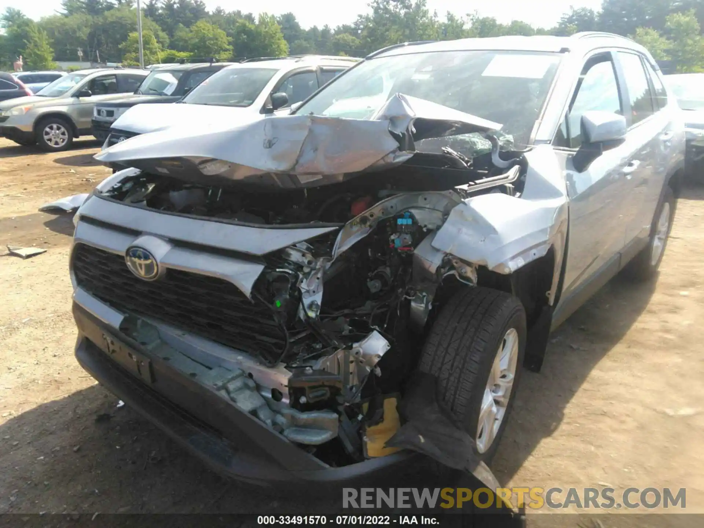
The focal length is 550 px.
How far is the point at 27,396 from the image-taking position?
124 inches

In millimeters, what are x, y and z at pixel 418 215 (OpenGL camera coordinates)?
(264, 191, -2174)

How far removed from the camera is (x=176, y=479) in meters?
2.53

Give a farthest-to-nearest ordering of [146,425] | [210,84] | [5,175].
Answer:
[5,175]
[210,84]
[146,425]

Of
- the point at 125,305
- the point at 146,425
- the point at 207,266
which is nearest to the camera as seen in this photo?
the point at 207,266

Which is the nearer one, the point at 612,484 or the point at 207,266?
the point at 207,266

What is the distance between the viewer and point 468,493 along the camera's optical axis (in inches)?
73.6

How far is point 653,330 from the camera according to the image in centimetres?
401

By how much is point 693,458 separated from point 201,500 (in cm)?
234

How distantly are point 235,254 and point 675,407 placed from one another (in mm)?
2635

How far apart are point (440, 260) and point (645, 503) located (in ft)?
4.90

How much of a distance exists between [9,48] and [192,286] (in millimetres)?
78274

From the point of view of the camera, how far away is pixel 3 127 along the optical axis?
11789mm

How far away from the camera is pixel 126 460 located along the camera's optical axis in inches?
104

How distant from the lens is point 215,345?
2.13 metres

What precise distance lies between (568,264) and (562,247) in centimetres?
19

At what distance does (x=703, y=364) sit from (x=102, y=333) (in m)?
3.54

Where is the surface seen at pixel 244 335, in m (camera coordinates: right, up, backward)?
(-0.40, -0.27, -2.05)

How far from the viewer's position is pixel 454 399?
2113 mm

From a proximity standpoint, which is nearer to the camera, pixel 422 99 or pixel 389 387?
pixel 389 387

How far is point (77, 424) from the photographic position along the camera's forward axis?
2908 millimetres

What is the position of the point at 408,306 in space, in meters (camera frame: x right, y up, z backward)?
(0.23, -0.17, -2.22)
